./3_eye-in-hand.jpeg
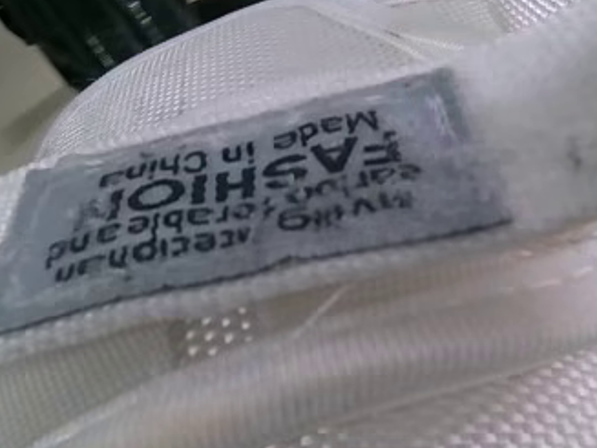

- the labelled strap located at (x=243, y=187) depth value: 6cm
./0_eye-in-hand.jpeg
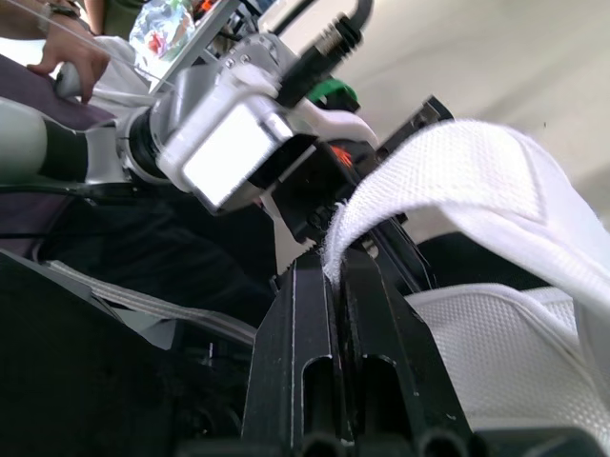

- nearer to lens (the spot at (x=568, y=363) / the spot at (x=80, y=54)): the spot at (x=568, y=363)
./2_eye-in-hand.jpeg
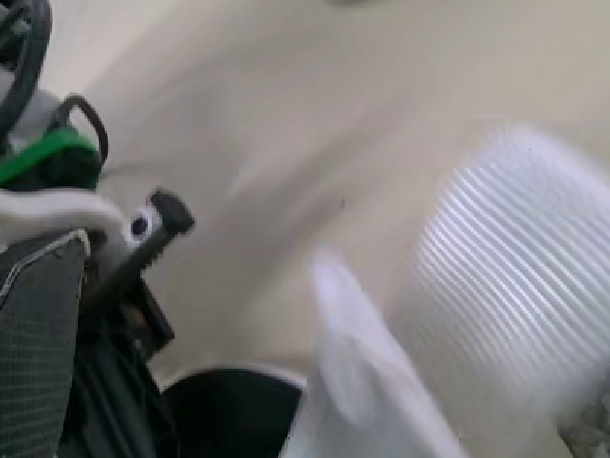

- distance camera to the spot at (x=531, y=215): 9cm
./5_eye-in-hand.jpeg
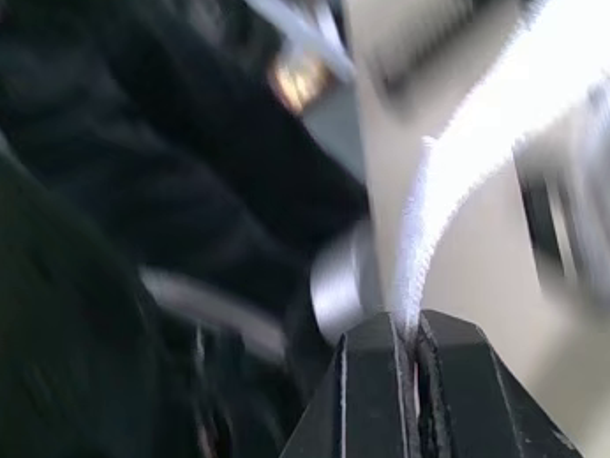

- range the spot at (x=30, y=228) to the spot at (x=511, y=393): 19cm
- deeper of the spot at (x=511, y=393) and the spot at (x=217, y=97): the spot at (x=217, y=97)
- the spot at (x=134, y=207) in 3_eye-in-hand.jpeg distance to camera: 6cm
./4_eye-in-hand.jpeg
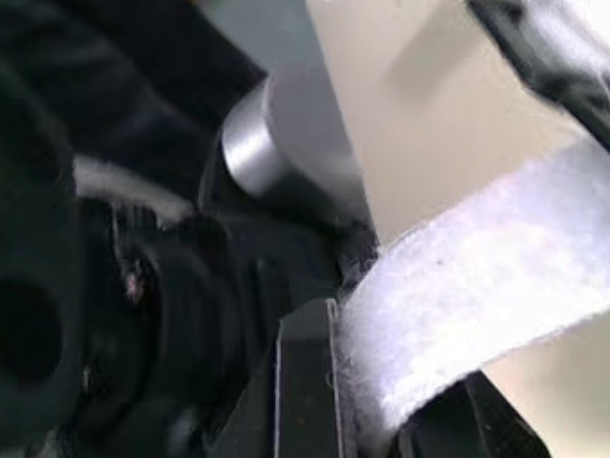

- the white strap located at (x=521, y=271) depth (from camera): 7cm
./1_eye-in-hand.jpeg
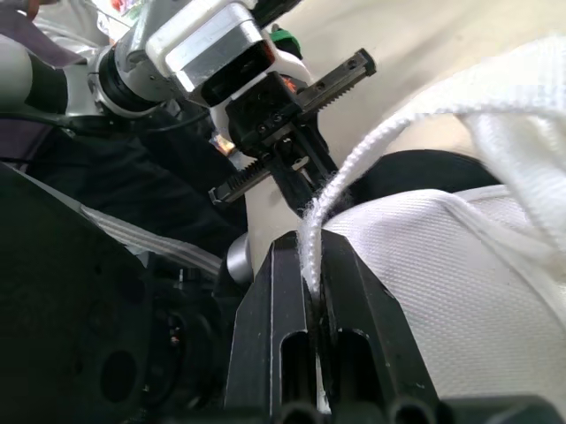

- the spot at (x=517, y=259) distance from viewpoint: 11cm
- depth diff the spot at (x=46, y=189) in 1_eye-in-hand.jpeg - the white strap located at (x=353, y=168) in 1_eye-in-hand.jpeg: 17cm
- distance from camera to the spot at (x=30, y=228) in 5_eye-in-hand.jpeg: 22cm
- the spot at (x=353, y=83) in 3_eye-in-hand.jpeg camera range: 7cm
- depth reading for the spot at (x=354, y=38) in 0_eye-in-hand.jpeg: 12cm
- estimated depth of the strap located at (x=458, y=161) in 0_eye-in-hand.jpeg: 7cm
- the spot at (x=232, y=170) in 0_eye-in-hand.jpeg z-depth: 11cm
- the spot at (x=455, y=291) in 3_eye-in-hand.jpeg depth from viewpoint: 6cm
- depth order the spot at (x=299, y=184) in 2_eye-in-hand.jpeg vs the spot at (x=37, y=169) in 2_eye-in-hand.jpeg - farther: the spot at (x=299, y=184) in 2_eye-in-hand.jpeg
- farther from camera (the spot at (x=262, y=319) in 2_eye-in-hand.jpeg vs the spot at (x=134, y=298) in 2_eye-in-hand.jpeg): the spot at (x=262, y=319) in 2_eye-in-hand.jpeg
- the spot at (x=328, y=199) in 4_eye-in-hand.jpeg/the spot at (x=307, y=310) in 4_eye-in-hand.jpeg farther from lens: the spot at (x=328, y=199) in 4_eye-in-hand.jpeg
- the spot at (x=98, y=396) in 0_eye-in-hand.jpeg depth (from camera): 21cm
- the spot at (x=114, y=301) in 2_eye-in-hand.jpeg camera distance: 17cm
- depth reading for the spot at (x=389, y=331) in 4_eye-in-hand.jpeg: 7cm
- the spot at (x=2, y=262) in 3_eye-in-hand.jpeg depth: 6cm
